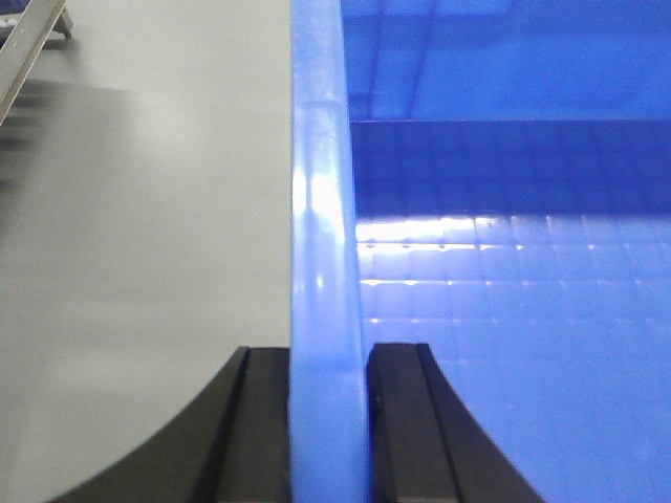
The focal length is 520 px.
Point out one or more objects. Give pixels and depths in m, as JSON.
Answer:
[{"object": "blue bin", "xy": [503, 315], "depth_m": 0.275}]

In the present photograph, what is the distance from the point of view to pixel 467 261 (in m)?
0.29

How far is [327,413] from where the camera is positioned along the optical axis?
0.296ft

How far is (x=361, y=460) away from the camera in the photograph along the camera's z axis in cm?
8.9

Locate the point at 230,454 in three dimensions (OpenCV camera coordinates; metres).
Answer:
(-0.014, 0.034, 0.080)

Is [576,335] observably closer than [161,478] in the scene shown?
No

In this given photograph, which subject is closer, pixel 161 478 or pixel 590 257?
pixel 161 478

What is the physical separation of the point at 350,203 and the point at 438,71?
0.22m

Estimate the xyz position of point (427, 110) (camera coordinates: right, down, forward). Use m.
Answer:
(0.061, -0.070, 0.305)

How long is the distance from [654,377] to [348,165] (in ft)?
0.79

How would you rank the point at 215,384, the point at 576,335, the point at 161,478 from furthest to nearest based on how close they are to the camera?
1. the point at 576,335
2. the point at 215,384
3. the point at 161,478

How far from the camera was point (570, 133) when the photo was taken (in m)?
0.33

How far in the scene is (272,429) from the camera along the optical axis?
8.6 centimetres

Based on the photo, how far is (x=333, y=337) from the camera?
0.10m

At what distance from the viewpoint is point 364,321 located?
28.5cm

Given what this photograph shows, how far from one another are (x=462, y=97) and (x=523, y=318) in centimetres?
12.9

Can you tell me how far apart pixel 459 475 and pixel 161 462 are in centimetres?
4.0

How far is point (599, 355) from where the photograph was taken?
0.27m
